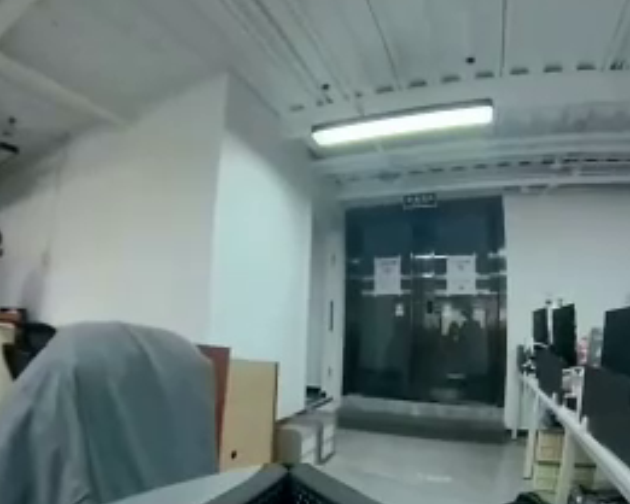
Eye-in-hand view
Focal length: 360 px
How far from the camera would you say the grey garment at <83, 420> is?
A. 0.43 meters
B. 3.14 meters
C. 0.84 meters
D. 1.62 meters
A.

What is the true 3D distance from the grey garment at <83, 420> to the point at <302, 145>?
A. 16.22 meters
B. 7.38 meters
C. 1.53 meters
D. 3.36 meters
D.

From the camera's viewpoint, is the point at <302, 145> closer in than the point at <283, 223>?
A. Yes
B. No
B.

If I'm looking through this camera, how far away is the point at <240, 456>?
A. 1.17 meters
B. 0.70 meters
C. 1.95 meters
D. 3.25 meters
C.

